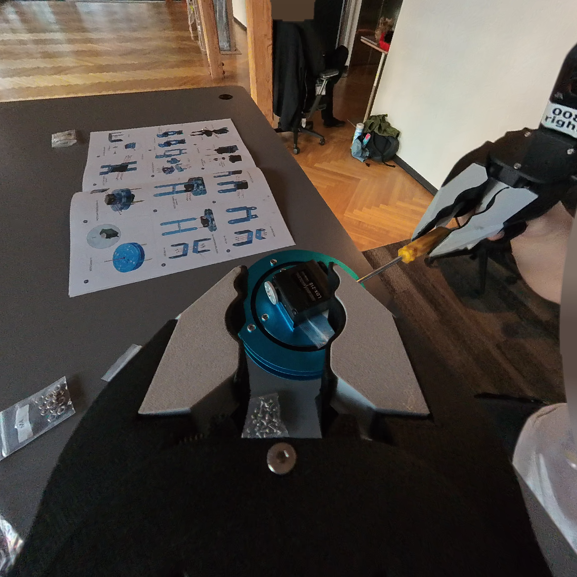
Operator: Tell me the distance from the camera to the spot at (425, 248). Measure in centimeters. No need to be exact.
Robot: About 24 cm
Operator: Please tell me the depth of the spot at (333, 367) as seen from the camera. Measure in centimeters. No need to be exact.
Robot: About 7 cm
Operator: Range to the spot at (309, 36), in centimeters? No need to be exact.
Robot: About 202 cm
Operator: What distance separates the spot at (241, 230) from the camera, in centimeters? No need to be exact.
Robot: About 36 cm
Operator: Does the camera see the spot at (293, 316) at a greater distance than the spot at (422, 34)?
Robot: No
